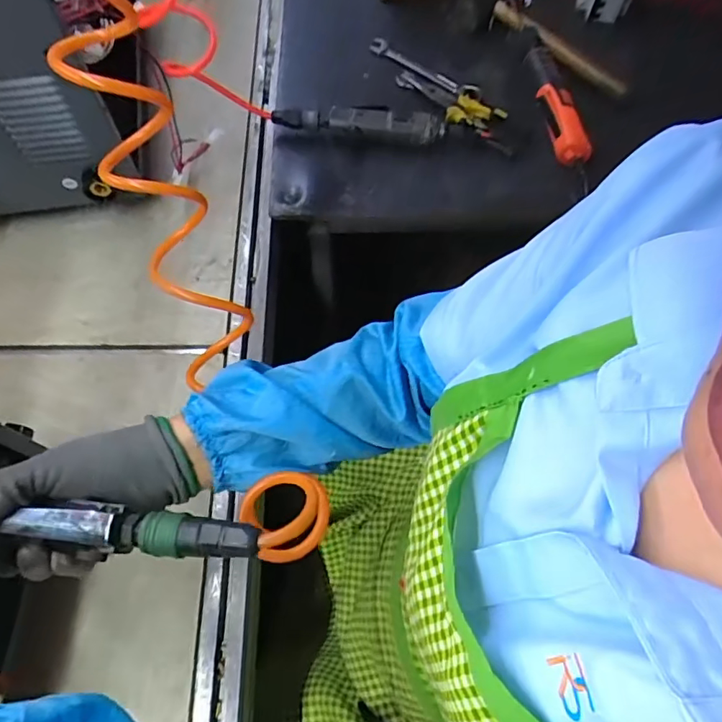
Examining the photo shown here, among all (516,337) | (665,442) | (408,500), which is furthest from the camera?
(408,500)

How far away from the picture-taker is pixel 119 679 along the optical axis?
1.522ft

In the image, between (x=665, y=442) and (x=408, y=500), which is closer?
(x=665, y=442)

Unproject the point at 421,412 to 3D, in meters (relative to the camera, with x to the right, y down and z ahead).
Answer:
(0.048, 0.041, 0.415)

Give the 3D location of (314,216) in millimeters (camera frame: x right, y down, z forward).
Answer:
(-59, -184, 670)

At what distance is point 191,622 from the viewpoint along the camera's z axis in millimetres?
486

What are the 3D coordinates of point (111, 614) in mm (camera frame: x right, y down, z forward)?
(-230, 234, 483)

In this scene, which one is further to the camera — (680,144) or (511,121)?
(511,121)

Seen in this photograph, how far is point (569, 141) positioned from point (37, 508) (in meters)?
0.683

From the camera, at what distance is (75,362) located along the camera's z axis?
1.933 ft

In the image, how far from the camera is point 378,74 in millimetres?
749

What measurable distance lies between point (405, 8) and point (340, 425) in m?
0.698

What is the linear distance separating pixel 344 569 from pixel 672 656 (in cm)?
52.0

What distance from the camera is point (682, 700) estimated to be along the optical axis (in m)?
0.154

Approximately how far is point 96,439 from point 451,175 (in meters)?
0.527

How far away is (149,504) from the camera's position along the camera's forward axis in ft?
1.195

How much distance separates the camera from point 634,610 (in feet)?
0.583

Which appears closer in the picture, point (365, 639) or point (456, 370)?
point (456, 370)

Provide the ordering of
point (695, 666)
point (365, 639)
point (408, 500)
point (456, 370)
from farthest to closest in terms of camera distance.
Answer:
1. point (408, 500)
2. point (365, 639)
3. point (456, 370)
4. point (695, 666)

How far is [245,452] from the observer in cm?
38.9

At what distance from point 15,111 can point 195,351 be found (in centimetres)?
29.2

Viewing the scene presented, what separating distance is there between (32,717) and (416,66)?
819 mm

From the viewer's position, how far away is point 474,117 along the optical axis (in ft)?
2.307
